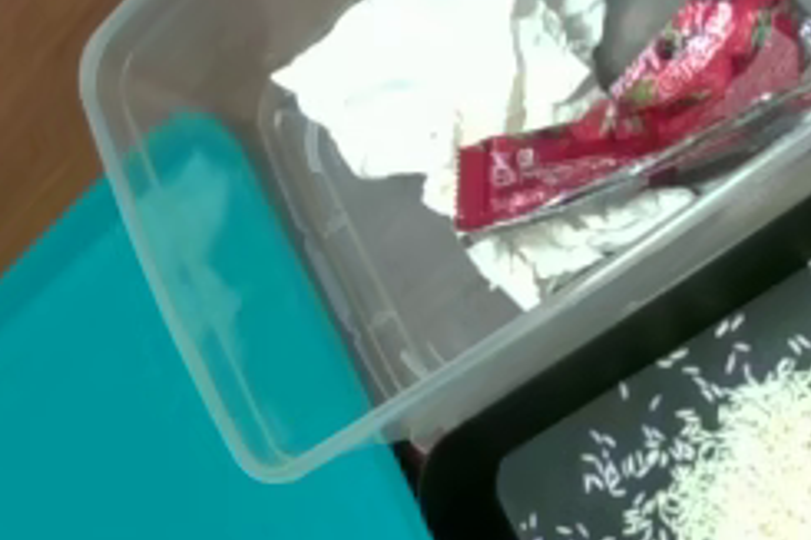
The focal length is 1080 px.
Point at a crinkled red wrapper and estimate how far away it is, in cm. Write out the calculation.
Position in the image: (743, 57)
Endpoints: (499, 228), (807, 15)
Size in pixels = sqrt((807 - 499)^2 + (228 - 15)^2) = 374 px
True size: about 11.9 cm
Depth = focal length * true size / size in pixels = 1080 * 11.9 / 374 = 34.4 cm
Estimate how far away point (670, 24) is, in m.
0.364
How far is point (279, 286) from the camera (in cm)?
45.8
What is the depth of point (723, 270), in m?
0.365
